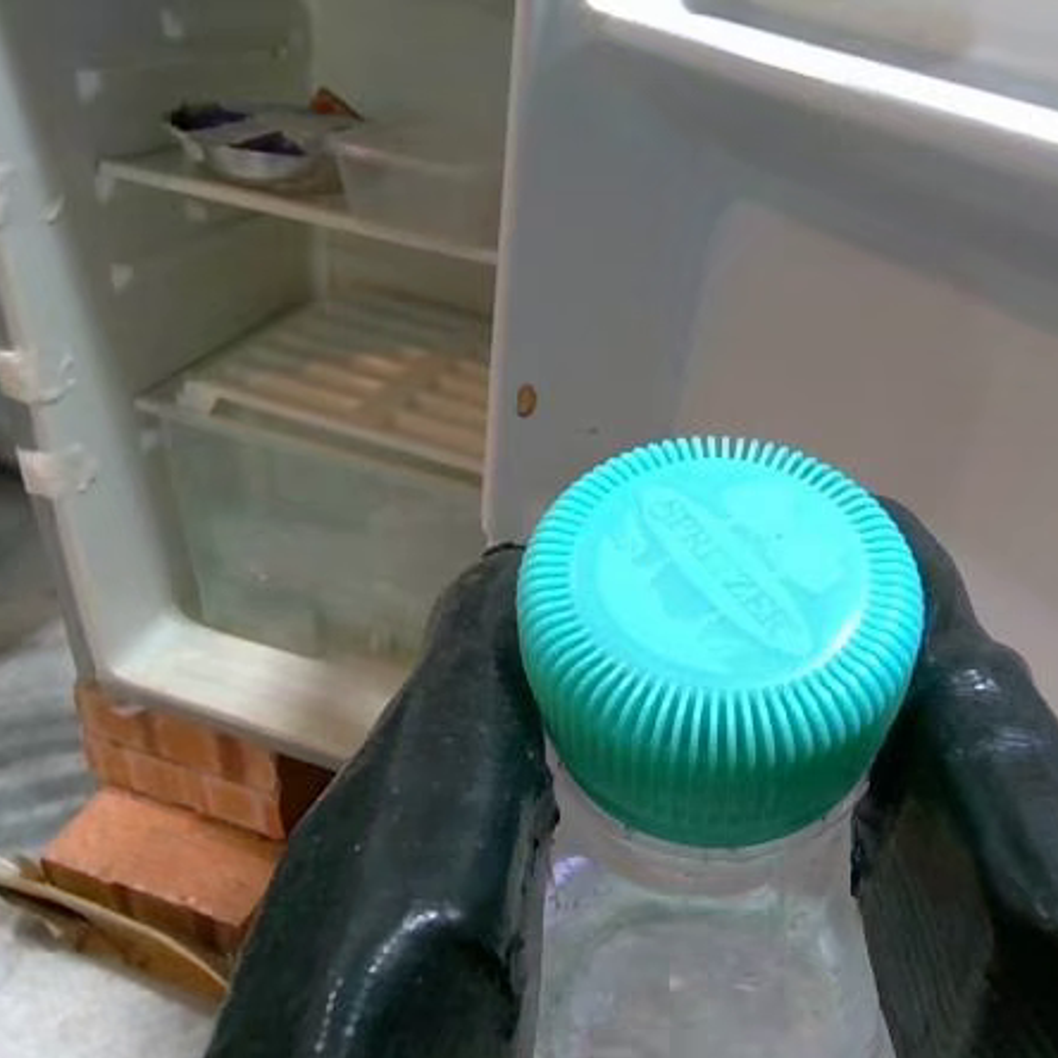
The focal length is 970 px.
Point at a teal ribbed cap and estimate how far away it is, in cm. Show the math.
Position in the image: (723, 594)
Endpoints: (523, 642), (918, 642)
Apparent size = 918 − 523 = 395 px
Physical size ≈ 2.9 cm
Distance from the camera = focal length × physical size ÷ apparent size = 970 × 2.9 ÷ 395 = 7.1 cm
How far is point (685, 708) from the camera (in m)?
0.066
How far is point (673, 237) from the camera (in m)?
0.370
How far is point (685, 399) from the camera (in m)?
0.416
